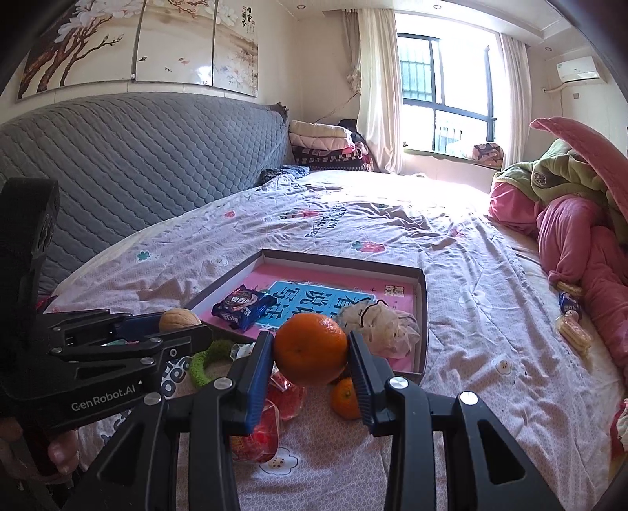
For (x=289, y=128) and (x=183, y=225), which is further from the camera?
(x=289, y=128)

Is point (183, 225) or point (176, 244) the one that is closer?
point (176, 244)

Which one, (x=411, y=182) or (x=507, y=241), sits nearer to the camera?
(x=507, y=241)

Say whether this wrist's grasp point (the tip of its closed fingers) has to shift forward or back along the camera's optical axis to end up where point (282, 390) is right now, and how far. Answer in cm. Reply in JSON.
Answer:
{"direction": "forward", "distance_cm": 5.0}

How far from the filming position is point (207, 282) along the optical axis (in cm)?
41.4

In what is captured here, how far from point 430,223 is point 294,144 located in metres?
1.599

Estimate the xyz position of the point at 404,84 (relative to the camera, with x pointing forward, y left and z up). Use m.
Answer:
(2.442, -1.321, 2.718)

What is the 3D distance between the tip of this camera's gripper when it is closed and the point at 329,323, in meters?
0.023

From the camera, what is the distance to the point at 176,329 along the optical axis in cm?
13.7

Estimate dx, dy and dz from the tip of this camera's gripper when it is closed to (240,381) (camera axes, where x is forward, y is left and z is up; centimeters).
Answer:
(-4.9, 2.8, -0.3)

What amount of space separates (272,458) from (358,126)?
286.7 cm

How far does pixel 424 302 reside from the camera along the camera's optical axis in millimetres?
298

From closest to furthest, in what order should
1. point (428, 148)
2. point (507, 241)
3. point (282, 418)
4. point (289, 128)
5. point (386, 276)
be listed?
point (282, 418) < point (386, 276) < point (507, 241) < point (289, 128) < point (428, 148)

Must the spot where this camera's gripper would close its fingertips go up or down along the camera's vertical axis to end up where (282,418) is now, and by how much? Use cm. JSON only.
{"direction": "down", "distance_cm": 8.3}

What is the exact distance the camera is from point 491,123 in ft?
7.214

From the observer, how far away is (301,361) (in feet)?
0.344

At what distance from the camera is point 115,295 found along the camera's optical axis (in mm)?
355

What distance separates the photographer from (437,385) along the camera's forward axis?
0.681 feet

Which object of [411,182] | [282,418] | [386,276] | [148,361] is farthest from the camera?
[411,182]

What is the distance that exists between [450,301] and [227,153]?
4.000ft

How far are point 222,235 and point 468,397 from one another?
0.604m

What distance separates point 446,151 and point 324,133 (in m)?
2.179

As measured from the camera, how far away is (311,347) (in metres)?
0.106

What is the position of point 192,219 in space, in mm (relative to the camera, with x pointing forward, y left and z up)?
(715, 396, 183)

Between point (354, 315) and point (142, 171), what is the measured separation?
0.883 metres

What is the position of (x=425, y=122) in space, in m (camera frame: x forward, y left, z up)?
(2.630, -1.607, 2.167)

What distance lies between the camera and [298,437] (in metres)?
0.177
